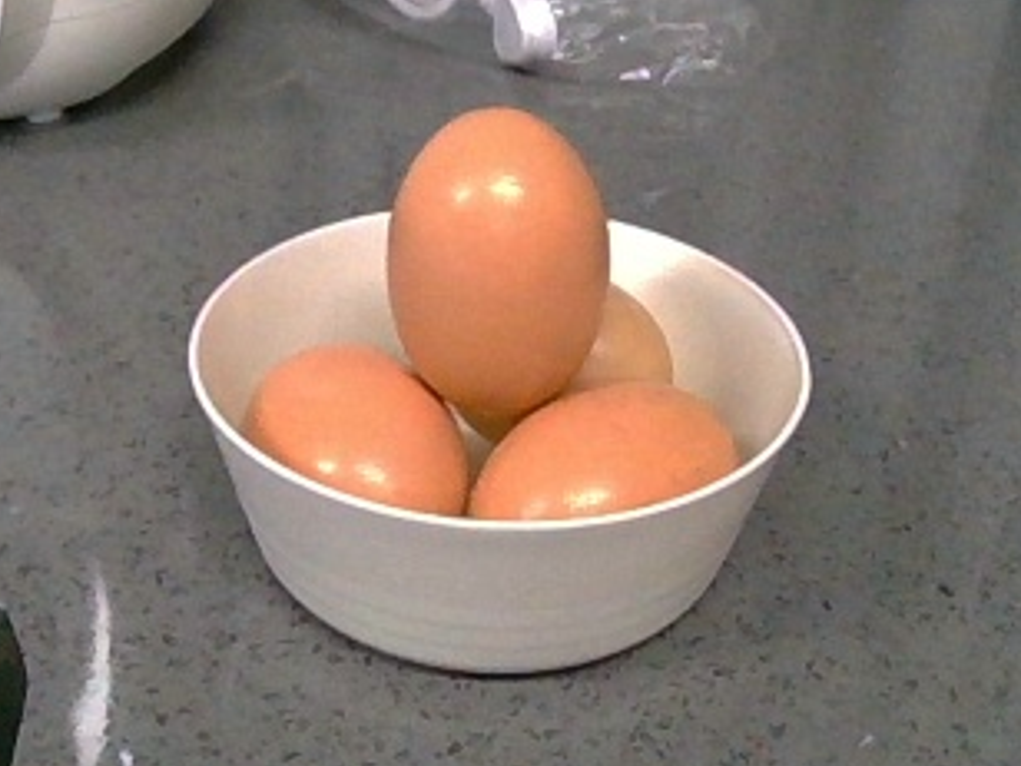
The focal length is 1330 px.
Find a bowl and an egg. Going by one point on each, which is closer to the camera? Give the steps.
Bowl: at (442, 591), depth: about 21.9 cm
Egg: at (339, 416), depth: about 24.3 cm
Compare the depths: 21.9 < 24.3
Answer: bowl
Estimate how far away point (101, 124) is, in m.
0.47
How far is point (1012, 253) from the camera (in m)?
0.40
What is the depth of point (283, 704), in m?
0.23
